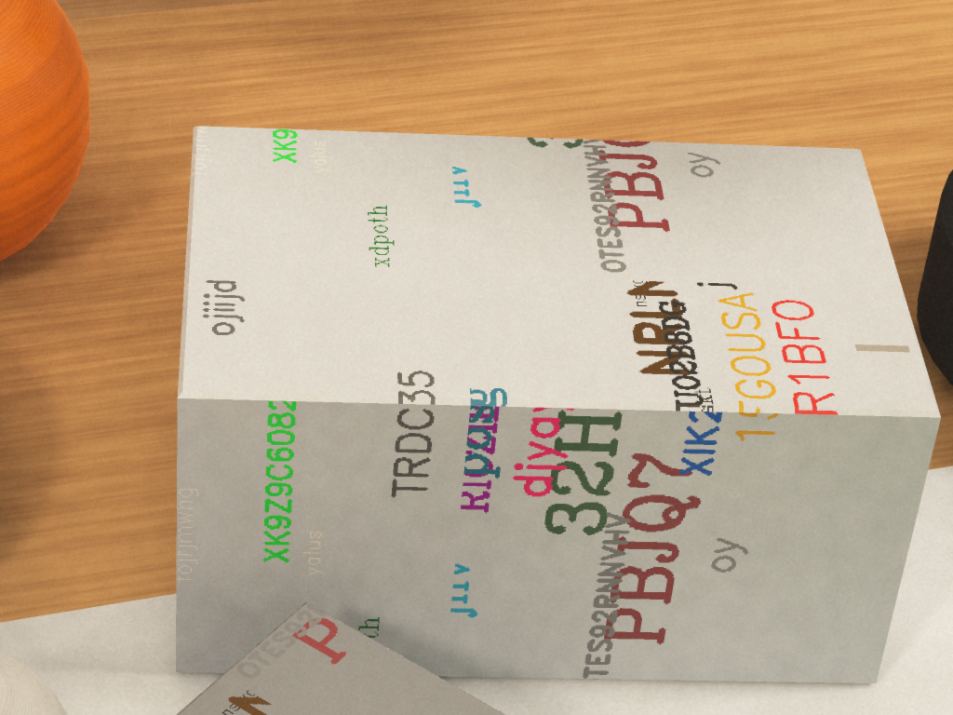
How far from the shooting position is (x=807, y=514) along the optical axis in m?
0.442

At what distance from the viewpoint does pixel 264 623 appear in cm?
45.2

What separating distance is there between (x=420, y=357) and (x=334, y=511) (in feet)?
0.099

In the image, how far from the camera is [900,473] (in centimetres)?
43.8

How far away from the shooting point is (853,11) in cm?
66.2

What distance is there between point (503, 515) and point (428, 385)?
2.9 centimetres

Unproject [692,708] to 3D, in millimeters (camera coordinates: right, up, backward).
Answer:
(39, -63, -462)

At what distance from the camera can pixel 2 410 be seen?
51.4 cm

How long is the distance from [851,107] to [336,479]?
0.785 ft

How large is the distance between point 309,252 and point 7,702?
10.0 centimetres

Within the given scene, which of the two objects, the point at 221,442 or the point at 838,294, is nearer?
the point at 221,442

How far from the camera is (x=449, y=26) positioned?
0.641 metres

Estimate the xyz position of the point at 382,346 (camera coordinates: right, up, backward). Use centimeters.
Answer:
(-1.6, 0.2, -43.2)

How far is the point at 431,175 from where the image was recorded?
47.3 centimetres

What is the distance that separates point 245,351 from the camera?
1.406ft

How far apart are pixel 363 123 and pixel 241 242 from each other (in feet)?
0.513

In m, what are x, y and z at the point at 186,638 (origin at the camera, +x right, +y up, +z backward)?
(-0.051, -0.049, -0.453)

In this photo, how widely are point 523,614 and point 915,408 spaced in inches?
3.07

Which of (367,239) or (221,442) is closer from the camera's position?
(221,442)

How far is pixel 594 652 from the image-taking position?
46.0 cm
